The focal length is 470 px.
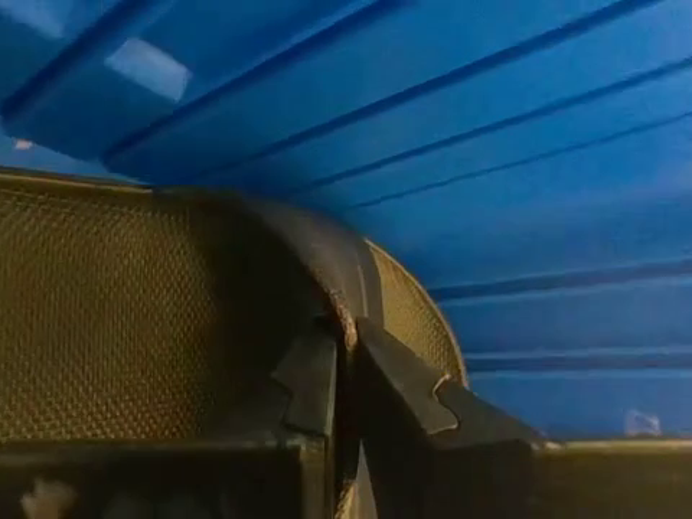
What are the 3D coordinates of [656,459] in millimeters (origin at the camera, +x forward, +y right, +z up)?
(37, 23, -15)

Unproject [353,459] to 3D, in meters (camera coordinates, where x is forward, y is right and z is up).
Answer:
(0.089, 0.001, -0.037)

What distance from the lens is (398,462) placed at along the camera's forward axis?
6.9 centimetres

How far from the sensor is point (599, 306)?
0.520 feet

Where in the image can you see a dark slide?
[68, 290]

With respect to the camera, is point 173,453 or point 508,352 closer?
point 173,453

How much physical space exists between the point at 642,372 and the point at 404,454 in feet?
0.43

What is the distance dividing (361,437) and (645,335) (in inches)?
4.49

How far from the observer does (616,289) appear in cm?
15.3

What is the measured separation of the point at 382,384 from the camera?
0.08m

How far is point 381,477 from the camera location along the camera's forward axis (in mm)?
79

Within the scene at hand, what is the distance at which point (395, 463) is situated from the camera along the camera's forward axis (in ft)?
0.23

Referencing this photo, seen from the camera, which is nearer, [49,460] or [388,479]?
[49,460]

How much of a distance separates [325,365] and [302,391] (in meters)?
0.01

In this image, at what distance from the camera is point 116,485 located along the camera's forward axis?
3.4cm

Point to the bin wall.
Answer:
(499,144)

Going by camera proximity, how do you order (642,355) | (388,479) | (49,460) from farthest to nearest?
(642,355), (388,479), (49,460)

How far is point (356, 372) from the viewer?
90mm
